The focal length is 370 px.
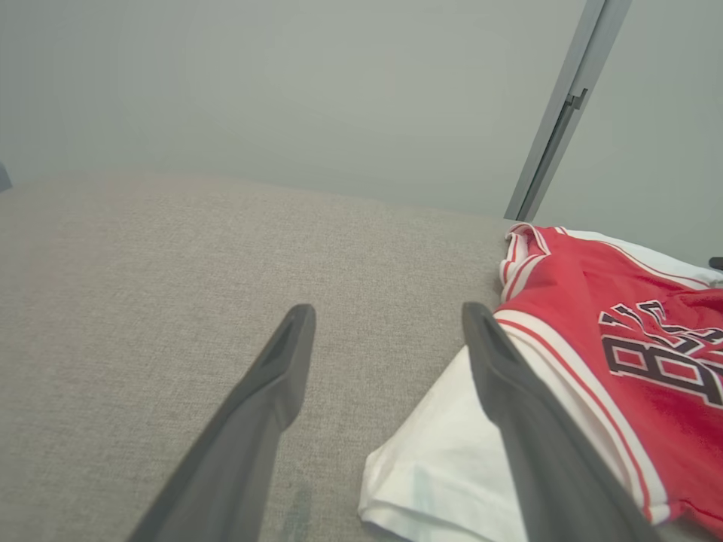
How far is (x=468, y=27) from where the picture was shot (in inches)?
22.43

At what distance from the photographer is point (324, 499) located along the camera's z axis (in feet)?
0.505

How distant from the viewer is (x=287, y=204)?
388mm

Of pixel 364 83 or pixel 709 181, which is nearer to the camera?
pixel 364 83

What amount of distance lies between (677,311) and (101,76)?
2.706 ft

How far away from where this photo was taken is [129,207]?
13.50 inches

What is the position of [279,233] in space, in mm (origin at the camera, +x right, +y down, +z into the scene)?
(-69, -31, 324)

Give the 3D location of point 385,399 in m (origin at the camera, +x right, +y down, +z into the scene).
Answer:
(0.013, 0.069, 0.194)

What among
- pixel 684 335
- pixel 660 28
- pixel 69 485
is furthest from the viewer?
pixel 660 28

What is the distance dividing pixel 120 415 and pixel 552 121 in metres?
0.740

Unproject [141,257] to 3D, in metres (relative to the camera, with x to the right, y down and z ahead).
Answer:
(-0.156, -0.010, 0.276)

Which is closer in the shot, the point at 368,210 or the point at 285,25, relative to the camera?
the point at 368,210

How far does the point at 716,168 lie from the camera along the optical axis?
0.678m

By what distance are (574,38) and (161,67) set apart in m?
0.657

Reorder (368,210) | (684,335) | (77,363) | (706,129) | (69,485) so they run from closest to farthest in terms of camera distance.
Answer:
(69,485), (77,363), (684,335), (368,210), (706,129)

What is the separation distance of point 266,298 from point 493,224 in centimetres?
28.1

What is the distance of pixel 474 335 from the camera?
0.092 meters

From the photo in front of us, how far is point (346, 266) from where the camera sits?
290 millimetres

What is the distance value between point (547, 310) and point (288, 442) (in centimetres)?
14.9

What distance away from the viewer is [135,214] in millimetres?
330

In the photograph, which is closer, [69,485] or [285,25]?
[69,485]

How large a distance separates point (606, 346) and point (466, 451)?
13.7 cm

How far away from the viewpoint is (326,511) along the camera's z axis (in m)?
0.151
